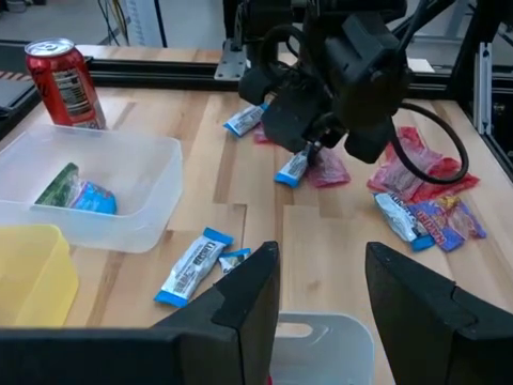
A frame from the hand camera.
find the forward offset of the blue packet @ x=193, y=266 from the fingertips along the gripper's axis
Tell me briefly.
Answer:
19.9 centimeters forward.
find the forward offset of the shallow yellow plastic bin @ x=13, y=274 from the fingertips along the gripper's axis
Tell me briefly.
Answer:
18.8 centimeters forward.
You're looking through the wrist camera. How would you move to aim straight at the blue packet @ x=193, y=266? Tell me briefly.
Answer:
Approximately 10.8 centimeters to the left and 12.6 centimeters down.
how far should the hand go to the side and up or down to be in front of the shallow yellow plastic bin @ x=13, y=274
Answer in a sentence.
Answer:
28.1 centimeters to the left and 12.9 centimeters down should do it.
